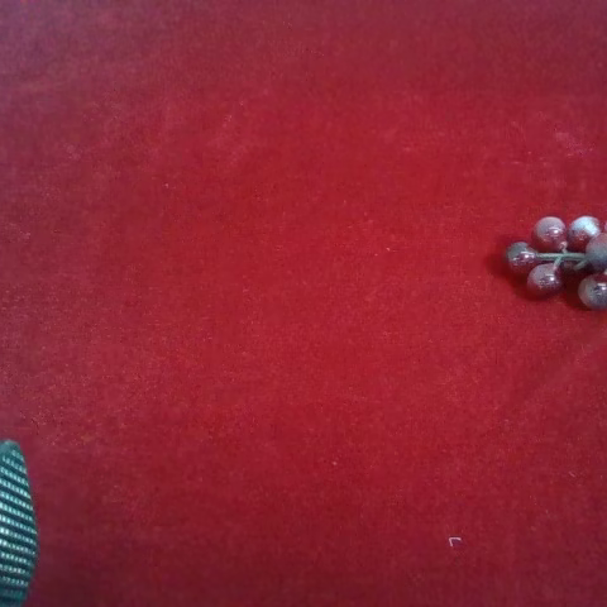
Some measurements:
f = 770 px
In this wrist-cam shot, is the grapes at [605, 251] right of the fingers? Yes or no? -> Yes.
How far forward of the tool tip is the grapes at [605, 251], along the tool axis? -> 28.1 cm.
